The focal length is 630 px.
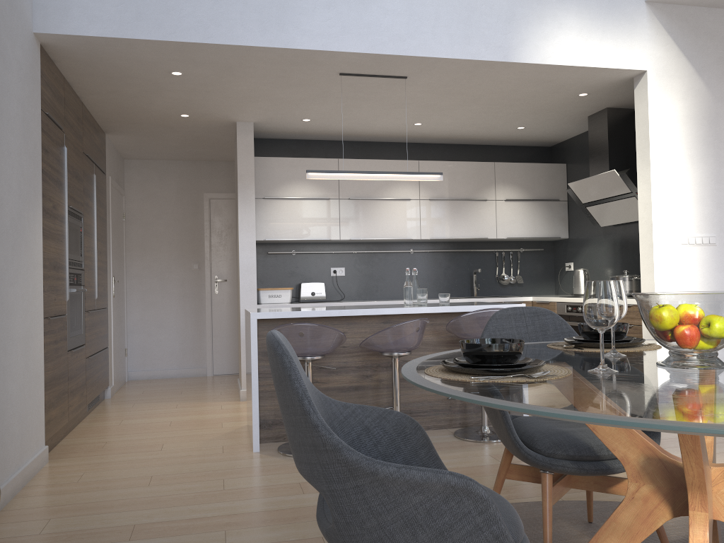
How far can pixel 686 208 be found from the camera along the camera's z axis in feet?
14.9

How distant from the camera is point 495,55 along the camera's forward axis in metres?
4.25

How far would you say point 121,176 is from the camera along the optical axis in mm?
6871

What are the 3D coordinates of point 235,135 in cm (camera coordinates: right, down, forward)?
(-119, -128, 591)

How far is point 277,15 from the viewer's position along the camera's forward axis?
155 inches

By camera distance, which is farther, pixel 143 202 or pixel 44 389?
pixel 143 202

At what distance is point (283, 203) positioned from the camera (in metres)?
5.99

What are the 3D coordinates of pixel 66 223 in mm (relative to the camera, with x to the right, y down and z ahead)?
(-2030, -333, 4311)

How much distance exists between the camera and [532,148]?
6.93m

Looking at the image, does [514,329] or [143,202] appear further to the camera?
[143,202]

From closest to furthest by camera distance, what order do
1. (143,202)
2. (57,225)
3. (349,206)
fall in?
(57,225) < (349,206) < (143,202)

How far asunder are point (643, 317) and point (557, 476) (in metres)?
0.93

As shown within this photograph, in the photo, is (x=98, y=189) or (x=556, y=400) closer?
(x=556, y=400)

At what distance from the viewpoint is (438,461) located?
70.7 inches

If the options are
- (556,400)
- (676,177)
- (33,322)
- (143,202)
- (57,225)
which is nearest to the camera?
(556,400)

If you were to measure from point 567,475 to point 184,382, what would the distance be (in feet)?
17.5

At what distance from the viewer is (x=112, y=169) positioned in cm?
627

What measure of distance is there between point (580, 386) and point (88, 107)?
4.90m

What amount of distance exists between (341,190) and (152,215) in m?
2.44

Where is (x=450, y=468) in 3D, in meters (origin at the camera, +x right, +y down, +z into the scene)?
(0.48, 1.06, 3.38)

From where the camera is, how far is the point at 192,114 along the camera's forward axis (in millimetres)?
5359

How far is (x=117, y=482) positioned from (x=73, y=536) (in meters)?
0.73

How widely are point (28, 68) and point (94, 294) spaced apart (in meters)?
2.23
